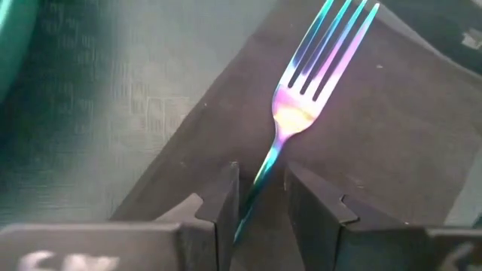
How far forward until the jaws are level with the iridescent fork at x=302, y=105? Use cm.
about 1.5 centimeters

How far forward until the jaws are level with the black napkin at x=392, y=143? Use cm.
about 0.8 centimeters

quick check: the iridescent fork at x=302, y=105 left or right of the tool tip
right

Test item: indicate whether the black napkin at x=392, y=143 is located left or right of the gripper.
right

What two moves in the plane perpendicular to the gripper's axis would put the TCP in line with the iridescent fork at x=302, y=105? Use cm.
right: 1.8 centimeters, up: 2.9 centimeters

